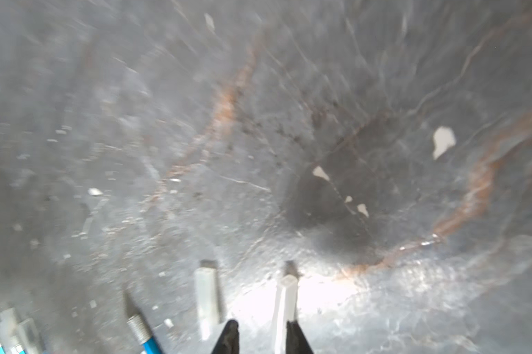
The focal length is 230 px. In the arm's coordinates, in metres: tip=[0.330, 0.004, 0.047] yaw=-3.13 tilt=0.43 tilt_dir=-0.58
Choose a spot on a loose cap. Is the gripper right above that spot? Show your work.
Loose cap: pixel (284, 303)
Where the gripper would land: (291, 280)
Gap right in the picture ≈ -0.003 m
Gap up in the picture ≈ -0.014 m
Picture right, in the arm's axes = (cos(yaw), sin(yaw)) = (cos(-3.13), sin(-3.13)) = (-1.000, -0.012)
Picture up, in the arm's axes = (-sin(yaw), cos(yaw)) = (0.012, -1.000)
Move = gap right · picture right + gap up · picture up = -0.003 · (-1.000, -0.012) + (-0.014) · (0.012, -1.000) = (0.003, 0.014) m
Target = tip + move = (0.330, 0.004) + (0.003, 0.014) = (0.333, 0.018) m
Length of the move = √(0.003² + 0.014²) = 0.014 m
Lined up (within 0.02 m)? 0.014 < 0.02, so yes
